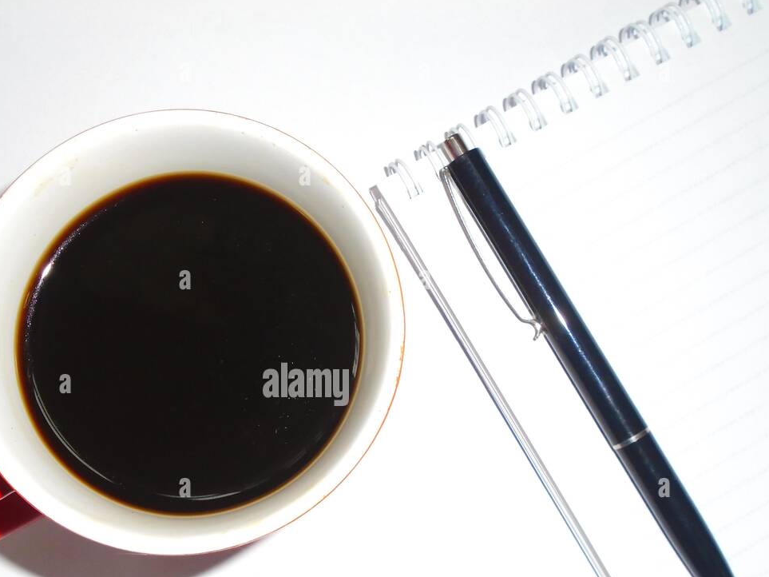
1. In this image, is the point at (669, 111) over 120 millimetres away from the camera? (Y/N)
Y
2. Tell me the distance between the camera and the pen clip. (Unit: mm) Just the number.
222
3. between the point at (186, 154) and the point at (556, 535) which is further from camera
point at (556, 535)
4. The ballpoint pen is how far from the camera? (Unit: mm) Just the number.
213
